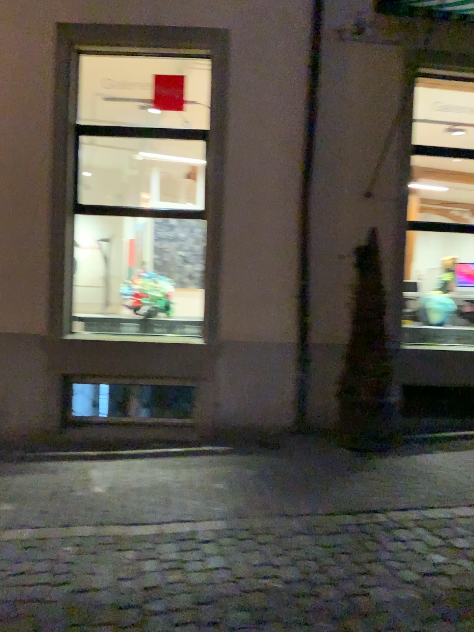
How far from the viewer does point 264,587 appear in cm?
273

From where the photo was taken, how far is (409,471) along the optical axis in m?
4.47

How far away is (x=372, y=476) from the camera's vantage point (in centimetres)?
440

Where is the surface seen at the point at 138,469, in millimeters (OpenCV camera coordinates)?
(-878, 1437, 4711)

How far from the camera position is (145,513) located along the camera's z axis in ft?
12.3

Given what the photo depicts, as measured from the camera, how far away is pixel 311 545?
3232 mm

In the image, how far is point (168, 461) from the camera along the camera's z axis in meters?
4.88

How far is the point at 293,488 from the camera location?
4.19 m

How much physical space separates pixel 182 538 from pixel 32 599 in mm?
985

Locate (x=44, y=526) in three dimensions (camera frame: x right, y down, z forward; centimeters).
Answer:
(-131, 148, 358)

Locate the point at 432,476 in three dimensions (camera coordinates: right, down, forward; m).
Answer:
(1.62, 1.39, 4.34)

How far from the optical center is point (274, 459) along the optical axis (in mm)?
4867

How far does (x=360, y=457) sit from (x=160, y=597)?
2.71 m

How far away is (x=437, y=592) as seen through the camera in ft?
8.71
